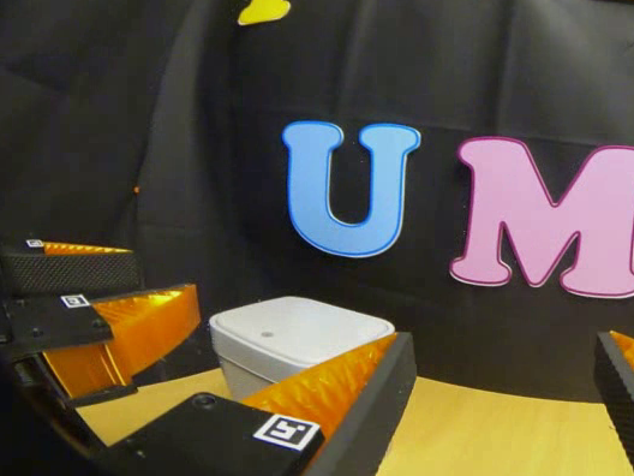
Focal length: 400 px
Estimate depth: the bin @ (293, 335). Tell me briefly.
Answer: The camera sees the bin @ (293, 335) at a depth of 489mm.
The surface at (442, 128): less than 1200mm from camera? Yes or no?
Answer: Yes
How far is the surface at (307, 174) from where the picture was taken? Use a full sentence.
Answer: The camera sees the surface at (307, 174) at a depth of 840mm.
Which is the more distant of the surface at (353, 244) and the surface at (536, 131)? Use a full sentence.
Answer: Comparing how far the surface at (353, 244) and the surface at (536, 131) are from the camera, the farther is the surface at (353, 244).
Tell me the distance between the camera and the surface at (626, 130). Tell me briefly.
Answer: Measured from the camera, the surface at (626, 130) is 448mm away.
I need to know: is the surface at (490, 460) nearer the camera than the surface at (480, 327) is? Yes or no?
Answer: Yes
